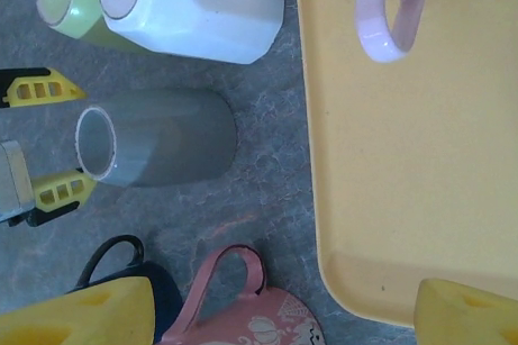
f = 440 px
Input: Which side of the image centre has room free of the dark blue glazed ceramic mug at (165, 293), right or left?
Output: right
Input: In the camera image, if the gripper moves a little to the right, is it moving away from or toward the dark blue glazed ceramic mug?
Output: away from
